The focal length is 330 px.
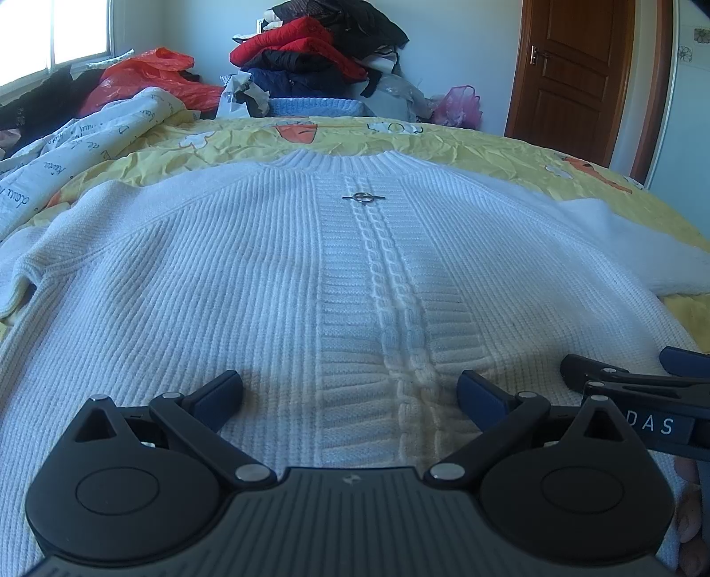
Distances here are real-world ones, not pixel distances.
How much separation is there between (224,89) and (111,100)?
31.3 centimetres

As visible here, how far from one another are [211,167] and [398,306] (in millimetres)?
279

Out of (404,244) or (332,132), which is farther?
(332,132)

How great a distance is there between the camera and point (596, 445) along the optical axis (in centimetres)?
5.6

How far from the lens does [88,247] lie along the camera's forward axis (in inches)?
7.78

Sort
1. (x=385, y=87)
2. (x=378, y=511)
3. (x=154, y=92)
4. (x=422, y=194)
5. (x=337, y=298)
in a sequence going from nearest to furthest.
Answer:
(x=378, y=511) < (x=337, y=298) < (x=422, y=194) < (x=154, y=92) < (x=385, y=87)

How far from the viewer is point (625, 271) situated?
21.6 centimetres

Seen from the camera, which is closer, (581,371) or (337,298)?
(581,371)

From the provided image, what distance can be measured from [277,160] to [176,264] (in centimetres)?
23.1

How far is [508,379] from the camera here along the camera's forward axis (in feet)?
0.481

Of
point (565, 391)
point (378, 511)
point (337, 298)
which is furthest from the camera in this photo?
point (337, 298)

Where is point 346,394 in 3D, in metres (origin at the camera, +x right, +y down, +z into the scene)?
(-0.002, 0.042, 0.138)

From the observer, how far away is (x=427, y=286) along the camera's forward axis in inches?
7.82

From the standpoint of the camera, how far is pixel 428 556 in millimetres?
39

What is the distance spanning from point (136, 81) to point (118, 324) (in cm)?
86.1

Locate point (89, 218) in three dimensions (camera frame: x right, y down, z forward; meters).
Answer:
(-0.228, -0.068, 0.218)

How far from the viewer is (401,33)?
5.295 feet

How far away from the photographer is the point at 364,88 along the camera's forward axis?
151.9cm

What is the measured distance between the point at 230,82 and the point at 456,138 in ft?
1.713

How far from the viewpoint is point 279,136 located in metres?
0.436

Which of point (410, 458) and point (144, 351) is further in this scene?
point (144, 351)

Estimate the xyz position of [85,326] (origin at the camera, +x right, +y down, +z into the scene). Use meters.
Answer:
(-0.155, 0.017, 0.148)

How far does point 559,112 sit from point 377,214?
2347mm
